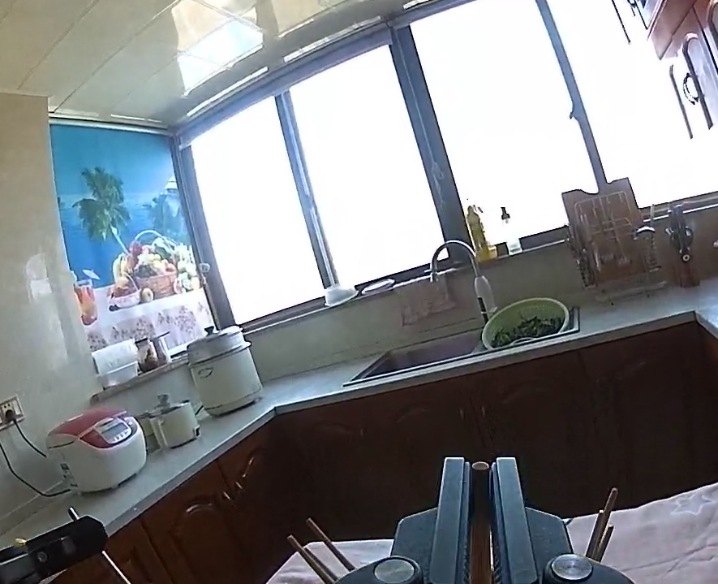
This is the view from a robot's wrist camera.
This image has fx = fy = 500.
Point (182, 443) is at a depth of 4.8ft.
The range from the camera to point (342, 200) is 7.2ft.
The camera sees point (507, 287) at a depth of 5.9ft.
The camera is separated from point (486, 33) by 6.1ft.
